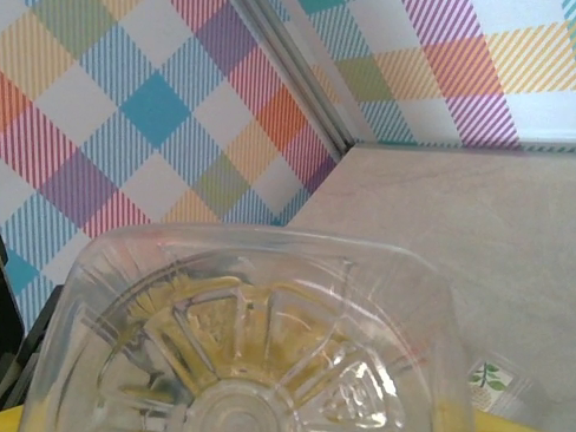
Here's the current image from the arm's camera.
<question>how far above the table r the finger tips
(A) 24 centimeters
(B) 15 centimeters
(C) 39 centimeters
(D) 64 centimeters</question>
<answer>C</answer>
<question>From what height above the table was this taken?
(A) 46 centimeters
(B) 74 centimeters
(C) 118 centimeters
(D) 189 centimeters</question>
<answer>A</answer>
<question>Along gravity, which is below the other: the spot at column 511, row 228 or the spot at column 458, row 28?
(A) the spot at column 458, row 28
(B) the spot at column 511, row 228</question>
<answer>B</answer>
